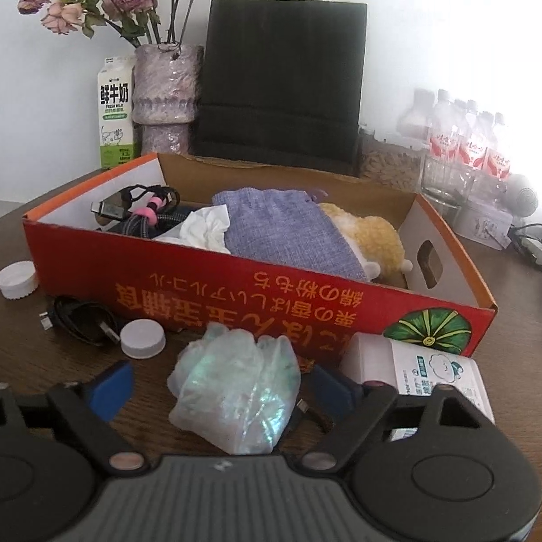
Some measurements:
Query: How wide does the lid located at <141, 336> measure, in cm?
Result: approx. 3 cm
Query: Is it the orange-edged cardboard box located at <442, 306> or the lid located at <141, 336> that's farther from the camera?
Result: the lid
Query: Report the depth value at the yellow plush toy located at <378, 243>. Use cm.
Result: approx. 26 cm
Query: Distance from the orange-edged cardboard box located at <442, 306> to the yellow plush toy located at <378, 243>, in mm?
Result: approx. 122 mm
